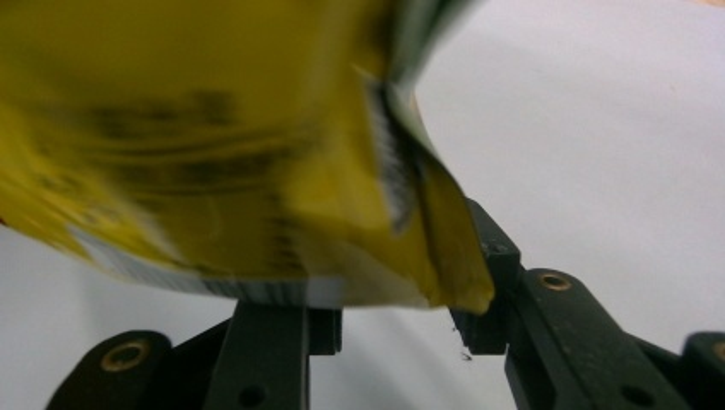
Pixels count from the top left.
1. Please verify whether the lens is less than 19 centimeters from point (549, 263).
Yes
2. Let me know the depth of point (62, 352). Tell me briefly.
The depth is 14.1 centimeters.
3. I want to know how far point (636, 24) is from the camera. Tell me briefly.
Depth: 26.2 centimeters.
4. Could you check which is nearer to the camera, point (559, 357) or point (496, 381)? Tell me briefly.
Should be point (559, 357).
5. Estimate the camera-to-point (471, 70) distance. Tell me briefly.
Around 24.3 centimeters.
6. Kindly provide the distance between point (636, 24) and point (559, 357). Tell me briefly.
Just about 30.6 centimeters.
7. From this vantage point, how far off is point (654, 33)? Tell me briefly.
It's roughly 24.9 centimeters from the lens.
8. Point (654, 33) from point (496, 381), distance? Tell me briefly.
I get 26.8 centimeters.
